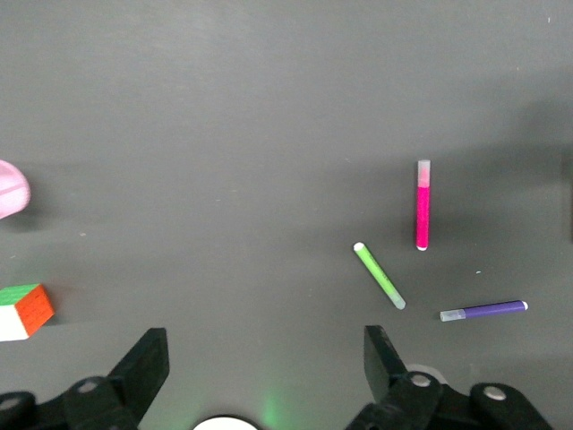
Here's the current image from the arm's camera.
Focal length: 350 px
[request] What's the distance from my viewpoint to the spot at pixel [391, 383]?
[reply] ~11 centimetres.
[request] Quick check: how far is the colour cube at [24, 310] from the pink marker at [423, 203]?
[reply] ~60 centimetres.
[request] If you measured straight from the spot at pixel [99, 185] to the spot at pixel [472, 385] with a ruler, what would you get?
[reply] ~69 centimetres.
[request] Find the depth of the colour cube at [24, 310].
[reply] ~51 centimetres.
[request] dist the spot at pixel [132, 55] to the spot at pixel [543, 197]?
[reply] ~58 centimetres.
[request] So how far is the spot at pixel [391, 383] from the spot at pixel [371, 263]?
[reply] ~40 centimetres.
